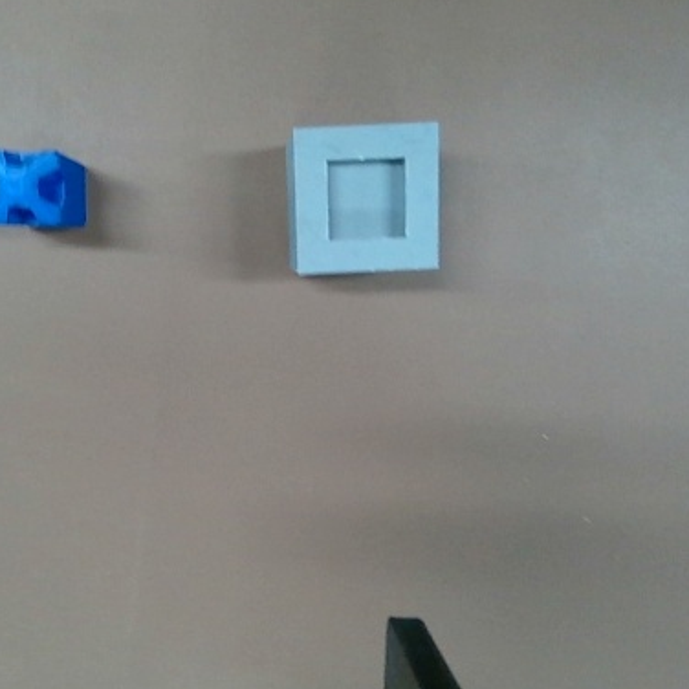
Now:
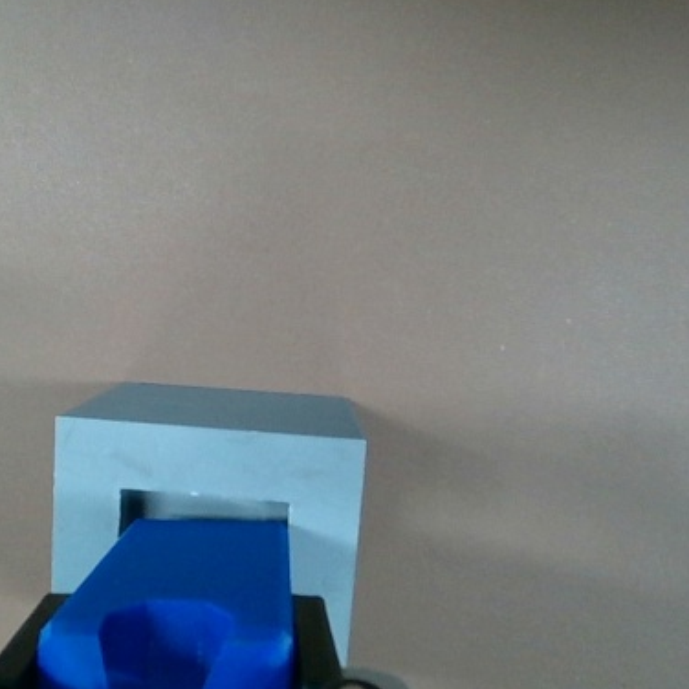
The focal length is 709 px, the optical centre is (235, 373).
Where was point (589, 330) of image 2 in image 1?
[531, 90]
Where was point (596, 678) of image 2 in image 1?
[554, 283]
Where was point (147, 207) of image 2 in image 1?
[292, 48]
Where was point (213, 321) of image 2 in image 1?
[333, 108]
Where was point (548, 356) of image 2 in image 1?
[511, 106]
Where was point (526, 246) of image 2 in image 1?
[494, 47]
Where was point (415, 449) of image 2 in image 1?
[447, 166]
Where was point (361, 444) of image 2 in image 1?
[435, 126]
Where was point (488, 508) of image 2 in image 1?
[488, 194]
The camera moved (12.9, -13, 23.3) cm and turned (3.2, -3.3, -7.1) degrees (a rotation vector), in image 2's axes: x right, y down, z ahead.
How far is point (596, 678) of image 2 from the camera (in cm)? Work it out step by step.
Same point in image 1: (554, 283)
Lens distortion: small
Without the rotation = (554, 283) rotated by (-3.2, 3.3, 7.1) degrees = (610, 364)
Shift in y = 364 − 678 = -314 px
Pixels from centre = 364 − 373 = -9 px
Depth = (focal length × move down − pixels from centre × move ahead) / shift = (709 × (-13) − (-9) × 23.3) / (-314) = (-9217 − (-209.7)) / (-314) = -9007.3 / (-314) = 28.7 cm
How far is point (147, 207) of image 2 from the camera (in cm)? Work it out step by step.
Same point in image 1: (292, 48)
Lens distortion: small
Without the rotation = (292, 48) rotated by (-3.2, 3.3, 7.1) degrees = (368, 104)
Shift in x = 368 − 147 = 221 px
Pixels from centre = 368 − 235 = 133 px
Depth = (focal length × move right − pixels from centre × move ahead) / shift = (709 × 12.9 − 133 × 23.3) / 221 = (9146.1 − 3098.9) / 221 = 6047.2 / 221 = 27.4 cm
